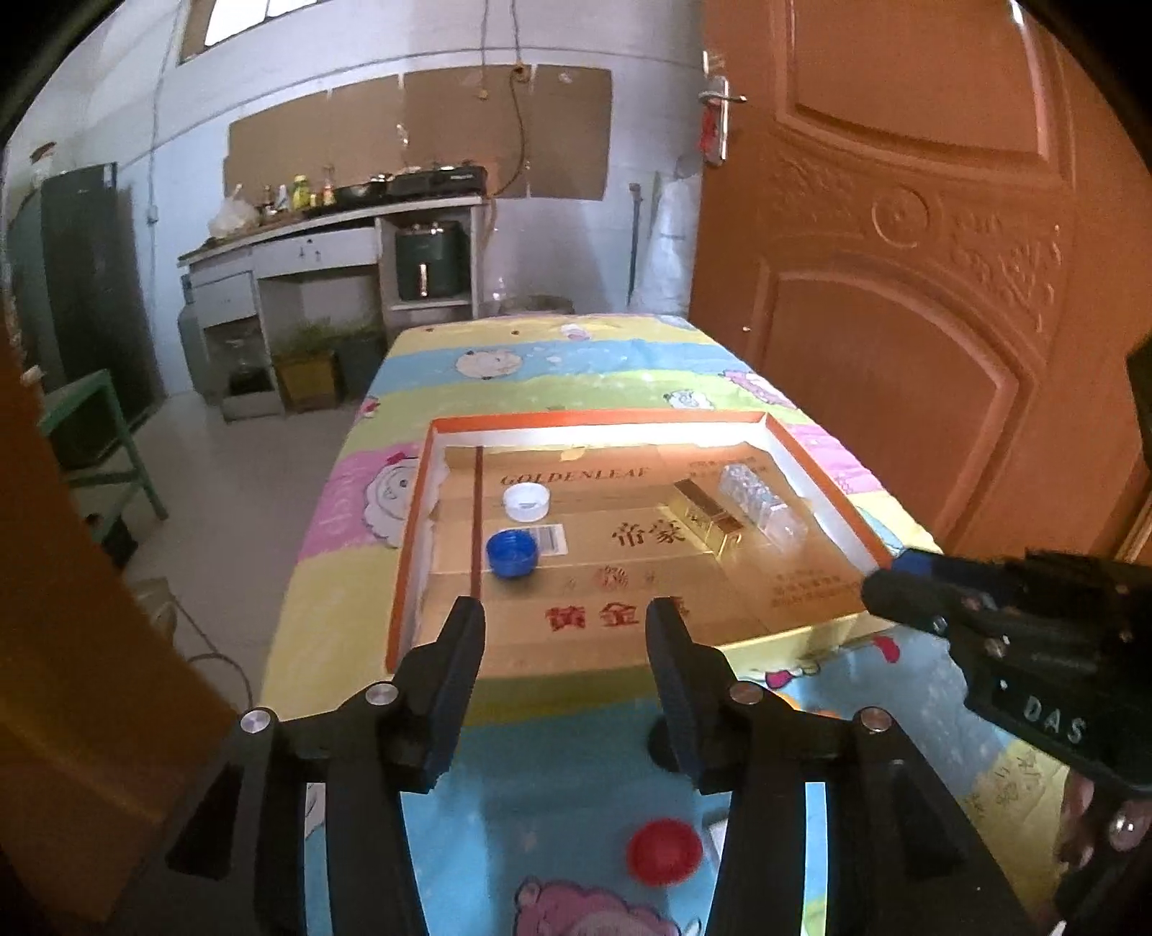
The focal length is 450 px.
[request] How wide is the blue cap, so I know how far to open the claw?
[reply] 3 cm
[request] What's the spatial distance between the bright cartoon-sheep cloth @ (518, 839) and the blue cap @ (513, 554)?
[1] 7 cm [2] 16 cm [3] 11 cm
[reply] 2
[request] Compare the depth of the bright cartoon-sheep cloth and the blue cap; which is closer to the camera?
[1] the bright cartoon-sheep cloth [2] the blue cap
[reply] 1
